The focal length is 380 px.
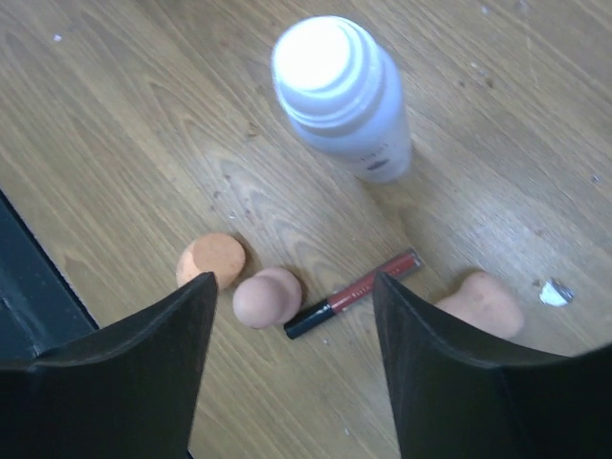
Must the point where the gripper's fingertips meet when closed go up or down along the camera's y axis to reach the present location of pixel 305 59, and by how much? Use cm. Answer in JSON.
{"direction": "up", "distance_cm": 6.7}

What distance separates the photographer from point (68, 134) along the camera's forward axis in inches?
12.98

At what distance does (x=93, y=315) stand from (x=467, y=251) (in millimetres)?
310

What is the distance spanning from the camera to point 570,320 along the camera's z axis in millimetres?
220

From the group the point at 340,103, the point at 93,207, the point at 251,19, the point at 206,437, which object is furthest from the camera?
the point at 93,207

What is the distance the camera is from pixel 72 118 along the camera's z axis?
327mm

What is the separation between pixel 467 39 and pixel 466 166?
79mm

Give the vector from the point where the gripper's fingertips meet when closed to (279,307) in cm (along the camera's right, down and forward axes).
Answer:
(-1.2, 2.8, 8.6)

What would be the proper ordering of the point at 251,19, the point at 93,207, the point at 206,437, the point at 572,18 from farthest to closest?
the point at 93,207 → the point at 206,437 → the point at 251,19 → the point at 572,18

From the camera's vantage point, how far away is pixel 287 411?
0.277 m

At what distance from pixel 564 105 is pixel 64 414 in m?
0.267

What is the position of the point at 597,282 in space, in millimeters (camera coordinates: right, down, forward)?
(168, 30, 215)

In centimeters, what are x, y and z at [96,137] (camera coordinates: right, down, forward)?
(-18.3, -8.1, 32.0)

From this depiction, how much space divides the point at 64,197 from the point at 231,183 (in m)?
0.169

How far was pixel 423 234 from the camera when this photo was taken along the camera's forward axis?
243 millimetres

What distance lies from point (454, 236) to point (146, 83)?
0.264 meters

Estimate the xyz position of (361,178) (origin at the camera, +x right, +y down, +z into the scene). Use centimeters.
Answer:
(3.3, -3.3, 23.2)

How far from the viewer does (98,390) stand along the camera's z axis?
2.60 inches

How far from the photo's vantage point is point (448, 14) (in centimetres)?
23.4

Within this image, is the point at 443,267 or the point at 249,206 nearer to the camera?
the point at 443,267

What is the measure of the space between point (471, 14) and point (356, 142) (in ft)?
0.544

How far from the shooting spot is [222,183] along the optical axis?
0.286m

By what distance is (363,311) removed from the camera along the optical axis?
0.257 m

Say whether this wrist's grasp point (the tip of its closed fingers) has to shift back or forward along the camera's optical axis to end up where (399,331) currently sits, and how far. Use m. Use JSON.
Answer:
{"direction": "back", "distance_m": 0.043}

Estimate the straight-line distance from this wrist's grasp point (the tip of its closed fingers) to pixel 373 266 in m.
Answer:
0.116

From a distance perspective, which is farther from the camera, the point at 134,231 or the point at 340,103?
the point at 134,231
